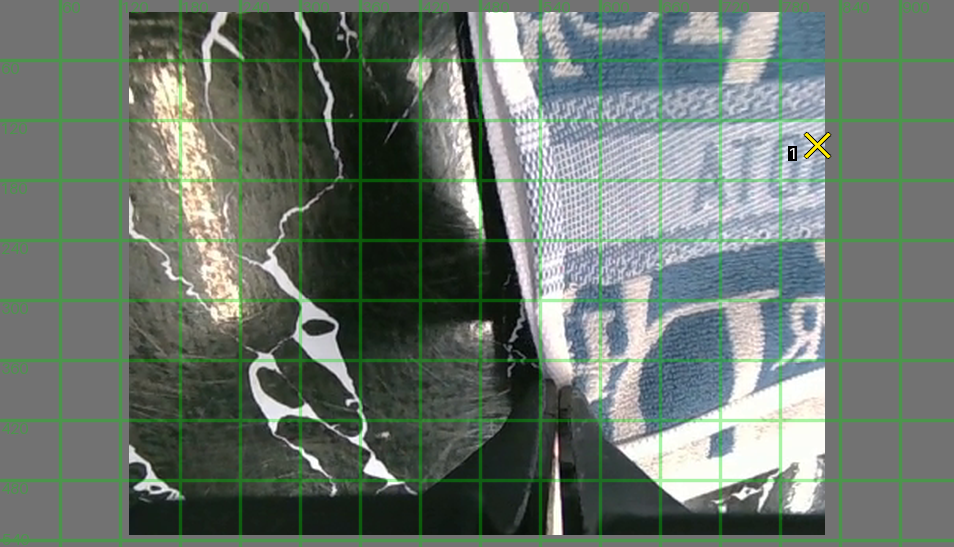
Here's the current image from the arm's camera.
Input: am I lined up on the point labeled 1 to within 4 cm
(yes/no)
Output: No.
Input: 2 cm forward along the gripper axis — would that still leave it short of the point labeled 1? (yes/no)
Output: Yes.
